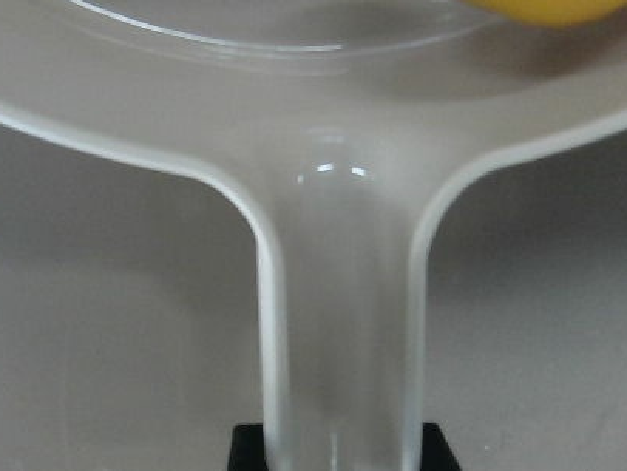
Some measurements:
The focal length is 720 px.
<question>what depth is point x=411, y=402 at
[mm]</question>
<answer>Approximately 145 mm.</answer>
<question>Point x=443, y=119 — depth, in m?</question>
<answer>Approximately 0.156 m.</answer>
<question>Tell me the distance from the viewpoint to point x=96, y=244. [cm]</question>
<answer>Approximately 19.4 cm.</answer>
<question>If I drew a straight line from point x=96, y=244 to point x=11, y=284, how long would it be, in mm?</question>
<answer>Approximately 27 mm.</answer>
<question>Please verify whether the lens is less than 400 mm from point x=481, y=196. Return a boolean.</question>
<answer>True</answer>
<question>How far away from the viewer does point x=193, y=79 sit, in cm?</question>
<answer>Approximately 17.4 cm.</answer>
